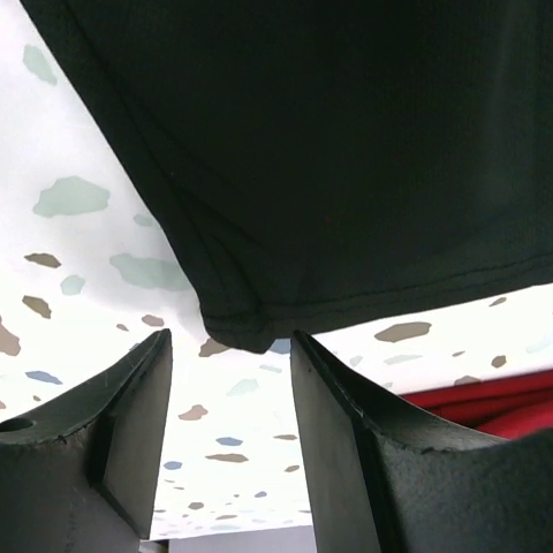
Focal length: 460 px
Distance from the claw tips to the black cloth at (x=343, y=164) is estimated at 0.066 meters.
